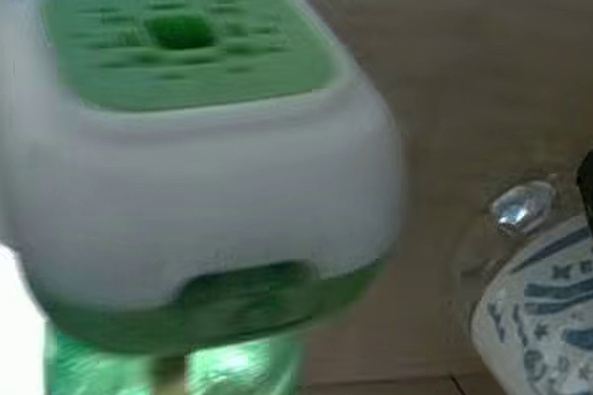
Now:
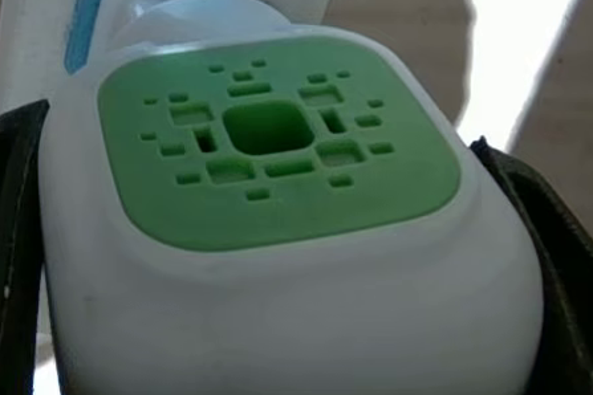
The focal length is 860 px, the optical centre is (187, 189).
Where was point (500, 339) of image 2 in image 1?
moved
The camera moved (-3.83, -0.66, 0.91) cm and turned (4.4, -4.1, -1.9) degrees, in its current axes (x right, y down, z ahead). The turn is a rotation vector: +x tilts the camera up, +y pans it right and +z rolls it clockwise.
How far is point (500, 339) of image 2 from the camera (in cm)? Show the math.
Match in image 1: it moved, so can't triangulate
Depth by eye ≈ 8.0 cm
